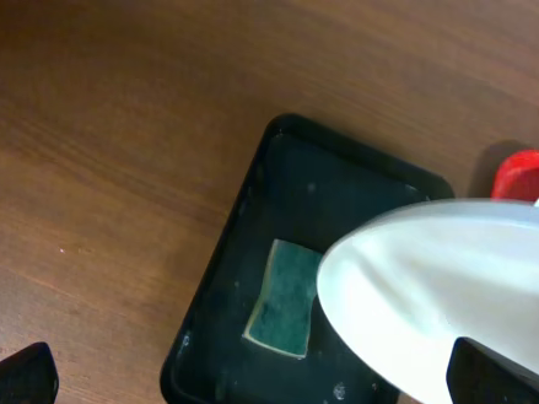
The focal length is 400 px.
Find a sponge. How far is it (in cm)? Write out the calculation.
Pixel: (276, 330)
Edge pixels: (272, 350), (305, 248)
Apparent size = √((305 - 272)² + (350 - 248)²) = 107 px
Actual size ≈ 9.7 cm
Distance from the camera = focal length × actual size / apparent size = 400 × 9.7 / 107 = 36.3 cm
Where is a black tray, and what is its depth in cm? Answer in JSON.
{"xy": [323, 183], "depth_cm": 39.5}
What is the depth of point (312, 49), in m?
0.430
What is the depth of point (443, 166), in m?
0.418
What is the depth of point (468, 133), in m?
0.429
